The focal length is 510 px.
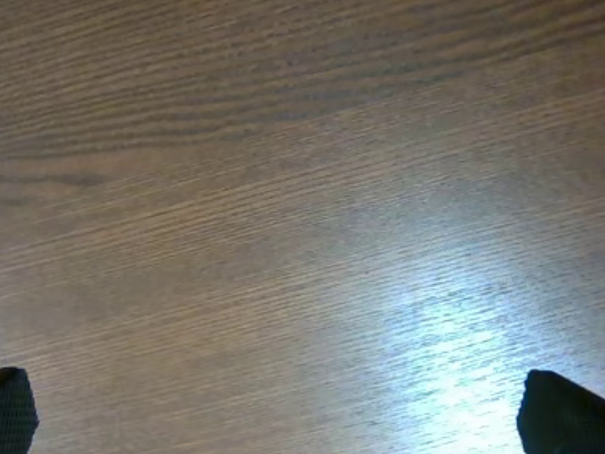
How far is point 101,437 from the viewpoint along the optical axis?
10.55 inches

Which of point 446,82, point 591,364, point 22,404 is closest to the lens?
point 22,404

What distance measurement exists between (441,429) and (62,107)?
0.819 feet

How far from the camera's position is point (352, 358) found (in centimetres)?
26.4

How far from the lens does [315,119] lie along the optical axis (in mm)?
225

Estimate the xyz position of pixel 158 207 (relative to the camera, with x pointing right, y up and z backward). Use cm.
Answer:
(-6.7, 0.9, -23.2)

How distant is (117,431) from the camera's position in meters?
0.267

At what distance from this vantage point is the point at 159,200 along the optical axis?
0.232 meters

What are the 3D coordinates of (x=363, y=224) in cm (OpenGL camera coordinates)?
(2.8, 0.1, -24.2)

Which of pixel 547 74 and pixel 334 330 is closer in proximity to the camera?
pixel 547 74

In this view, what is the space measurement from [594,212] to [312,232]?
134mm

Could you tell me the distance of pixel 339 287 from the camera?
0.252m

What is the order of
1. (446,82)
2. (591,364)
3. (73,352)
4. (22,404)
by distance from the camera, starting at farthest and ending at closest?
1. (591,364)
2. (73,352)
3. (446,82)
4. (22,404)

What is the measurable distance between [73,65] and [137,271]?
0.098m

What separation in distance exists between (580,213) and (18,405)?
0.245m

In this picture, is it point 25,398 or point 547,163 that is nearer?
point 25,398

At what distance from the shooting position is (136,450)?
0.892 feet

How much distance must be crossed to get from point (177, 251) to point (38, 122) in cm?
8.4

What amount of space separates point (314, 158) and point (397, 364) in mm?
116

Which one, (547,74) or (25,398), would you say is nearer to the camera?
(25,398)

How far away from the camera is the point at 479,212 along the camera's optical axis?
24.5 centimetres

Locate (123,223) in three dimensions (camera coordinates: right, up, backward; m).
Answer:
(-0.083, 0.002, -0.233)

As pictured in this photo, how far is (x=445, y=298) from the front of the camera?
0.258m
